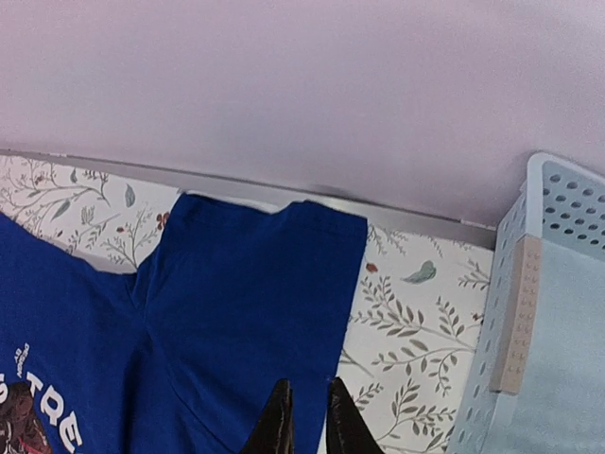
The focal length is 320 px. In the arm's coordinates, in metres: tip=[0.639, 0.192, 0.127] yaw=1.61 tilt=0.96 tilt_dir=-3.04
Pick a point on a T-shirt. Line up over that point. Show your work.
T-shirt: at (163, 358)
Where the gripper would land: (324, 391)
Gap right in the image ≈ -0.117 m
Gap up in the image ≈ 0.020 m
Image right, in the arm's axes = (cos(yaw), sin(yaw)) = (cos(1.61), sin(1.61)) = (-0.039, 0.999)
Image up, in the arm's axes = (-sin(yaw), cos(yaw)) = (-0.999, -0.039)
Move = gap right · image right + gap up · image up = -0.117 · (-0.039, 0.999) + 0.020 · (-0.999, -0.039) = (-0.015, -0.118) m
Target = tip + move = (0.639, 0.192) + (-0.015, -0.118) = (0.624, 0.074) m
Length of the move = √((-0.015)² + (-0.118)²) = 0.119 m
Lined up before the move (within 0.02 m)? 0.119 ≥ 0.02, so no
